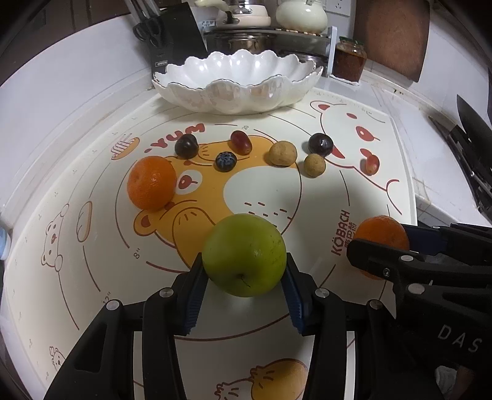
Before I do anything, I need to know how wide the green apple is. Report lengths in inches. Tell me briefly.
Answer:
Edge to edge, the green apple spans 1.7 inches.
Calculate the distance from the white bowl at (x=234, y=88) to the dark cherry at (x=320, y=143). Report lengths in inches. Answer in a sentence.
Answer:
The white bowl at (x=234, y=88) and the dark cherry at (x=320, y=143) sit about 4.4 inches from each other.
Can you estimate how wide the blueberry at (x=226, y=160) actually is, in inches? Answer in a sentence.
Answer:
The width across the blueberry at (x=226, y=160) works out to 0.8 inches.
